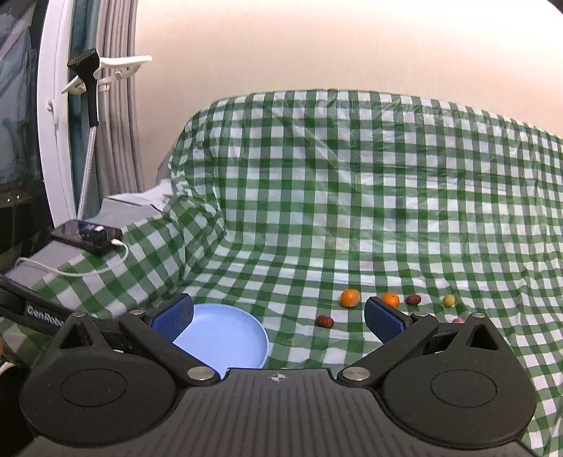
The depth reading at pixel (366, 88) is 71.4 centimeters.
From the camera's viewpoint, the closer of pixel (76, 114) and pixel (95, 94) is pixel (95, 94).
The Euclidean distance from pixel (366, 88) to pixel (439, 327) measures 83.6 centimeters.
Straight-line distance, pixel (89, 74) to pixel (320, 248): 88.3 centimeters.
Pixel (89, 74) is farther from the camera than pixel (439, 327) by 45.9 centimeters.
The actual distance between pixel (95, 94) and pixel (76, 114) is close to 19.2 centimeters.
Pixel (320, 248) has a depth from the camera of 65.6 centimeters.
